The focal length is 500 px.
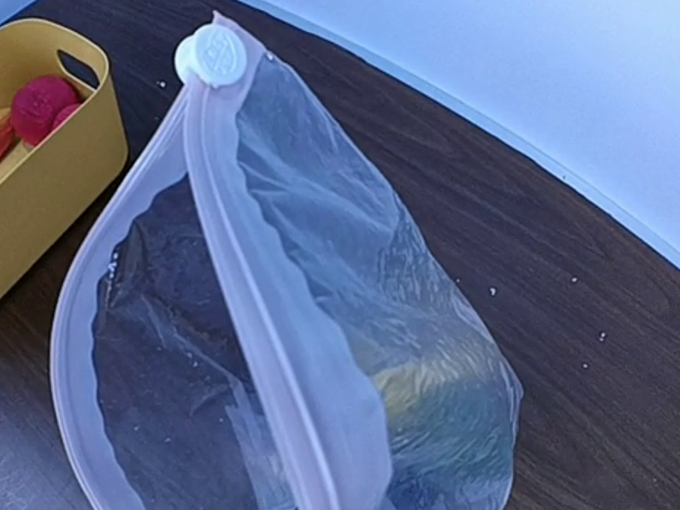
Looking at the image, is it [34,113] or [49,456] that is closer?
[49,456]

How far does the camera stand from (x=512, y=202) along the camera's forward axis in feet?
1.517

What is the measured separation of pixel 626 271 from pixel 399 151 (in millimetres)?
257

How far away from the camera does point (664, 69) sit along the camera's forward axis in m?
0.349

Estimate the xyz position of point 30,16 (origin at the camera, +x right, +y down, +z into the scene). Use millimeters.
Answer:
(-467, -367, 594)

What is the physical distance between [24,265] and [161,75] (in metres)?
0.270

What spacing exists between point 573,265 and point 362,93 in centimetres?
28.1

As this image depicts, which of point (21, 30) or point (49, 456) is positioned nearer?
point (49, 456)

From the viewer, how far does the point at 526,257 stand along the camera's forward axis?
0.435 m

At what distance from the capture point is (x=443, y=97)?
0.526 metres

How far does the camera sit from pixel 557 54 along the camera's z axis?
413 millimetres

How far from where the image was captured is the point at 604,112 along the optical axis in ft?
1.379

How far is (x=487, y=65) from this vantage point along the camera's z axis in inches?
18.65

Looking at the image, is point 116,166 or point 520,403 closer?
point 520,403

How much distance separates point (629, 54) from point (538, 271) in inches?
8.47

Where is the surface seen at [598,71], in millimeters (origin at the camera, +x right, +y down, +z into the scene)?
(239, -169, 395)

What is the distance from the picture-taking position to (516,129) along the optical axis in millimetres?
506

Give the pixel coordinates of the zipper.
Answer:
(264, 317)
